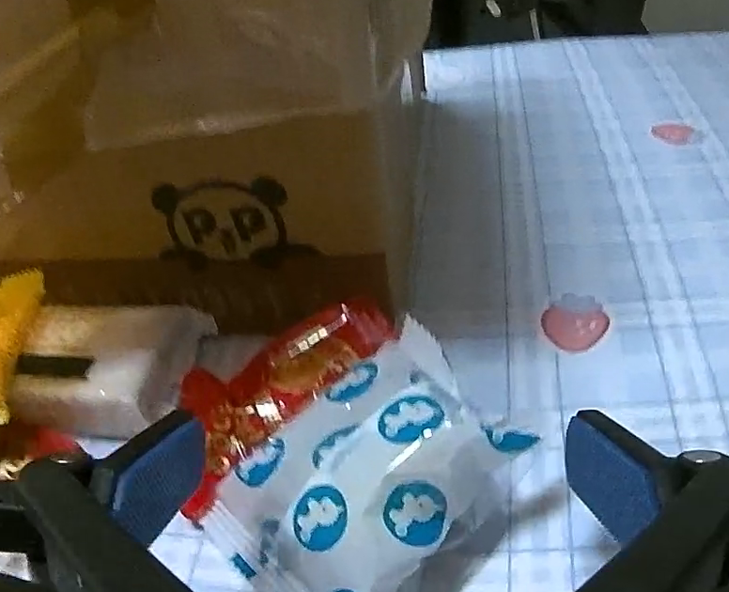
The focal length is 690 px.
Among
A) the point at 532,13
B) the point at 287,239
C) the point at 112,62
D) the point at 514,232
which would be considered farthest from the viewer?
the point at 532,13

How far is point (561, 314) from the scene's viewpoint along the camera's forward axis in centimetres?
24.9

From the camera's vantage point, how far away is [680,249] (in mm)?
267

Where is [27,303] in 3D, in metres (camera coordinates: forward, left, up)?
(0.255, 0.132, -0.004)

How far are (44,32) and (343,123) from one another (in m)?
0.10

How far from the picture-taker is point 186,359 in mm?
249

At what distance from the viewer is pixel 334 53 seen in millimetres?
187

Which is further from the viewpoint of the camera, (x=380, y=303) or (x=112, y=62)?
(x=380, y=303)

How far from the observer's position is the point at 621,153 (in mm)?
334

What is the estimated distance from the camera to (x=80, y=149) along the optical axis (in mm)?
208

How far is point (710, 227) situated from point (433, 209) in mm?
124

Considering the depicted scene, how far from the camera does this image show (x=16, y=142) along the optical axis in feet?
0.63

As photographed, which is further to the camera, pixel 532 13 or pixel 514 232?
pixel 532 13

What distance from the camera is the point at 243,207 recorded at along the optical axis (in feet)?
0.74

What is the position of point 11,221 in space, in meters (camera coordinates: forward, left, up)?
(0.244, 0.135, 0.027)

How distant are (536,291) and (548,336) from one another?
2.5 cm

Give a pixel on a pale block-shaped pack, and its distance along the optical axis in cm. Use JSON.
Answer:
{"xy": [126, 373], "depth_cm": 22.9}

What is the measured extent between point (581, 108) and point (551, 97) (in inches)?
0.98
